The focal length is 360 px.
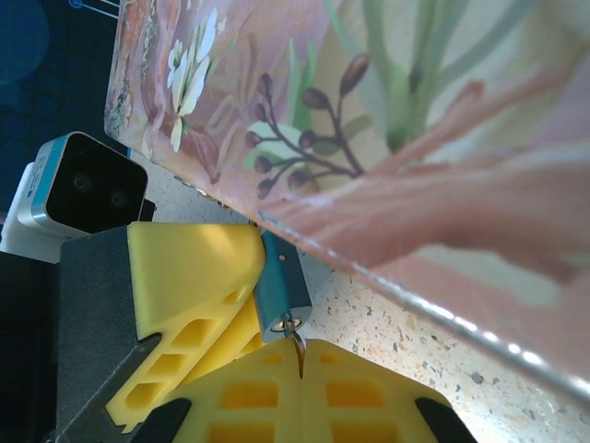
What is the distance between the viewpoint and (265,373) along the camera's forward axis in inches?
2.88

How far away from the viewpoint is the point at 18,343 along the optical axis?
0.109 m

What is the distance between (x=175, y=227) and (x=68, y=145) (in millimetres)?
83

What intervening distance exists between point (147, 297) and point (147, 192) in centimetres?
39.7

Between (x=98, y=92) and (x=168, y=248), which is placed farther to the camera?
(x=98, y=92)

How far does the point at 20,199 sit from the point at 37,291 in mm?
50

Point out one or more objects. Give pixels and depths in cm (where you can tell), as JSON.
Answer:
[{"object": "key", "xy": [296, 339]}, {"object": "padlock", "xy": [281, 293], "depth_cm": 9.7}]

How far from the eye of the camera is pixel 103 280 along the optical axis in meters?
0.096

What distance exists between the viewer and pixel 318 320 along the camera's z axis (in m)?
0.170

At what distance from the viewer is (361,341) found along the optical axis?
0.147m

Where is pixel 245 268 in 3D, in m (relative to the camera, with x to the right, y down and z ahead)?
(-0.014, 0.012, 0.099)

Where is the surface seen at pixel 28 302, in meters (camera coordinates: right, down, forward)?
(-0.087, 0.025, 0.116)

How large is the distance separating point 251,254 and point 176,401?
0.148ft

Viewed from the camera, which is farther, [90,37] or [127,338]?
[90,37]

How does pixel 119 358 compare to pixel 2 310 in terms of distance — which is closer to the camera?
pixel 119 358

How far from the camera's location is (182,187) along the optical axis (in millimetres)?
347

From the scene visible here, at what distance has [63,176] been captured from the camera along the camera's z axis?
0.144m

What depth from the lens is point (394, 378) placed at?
0.229 ft
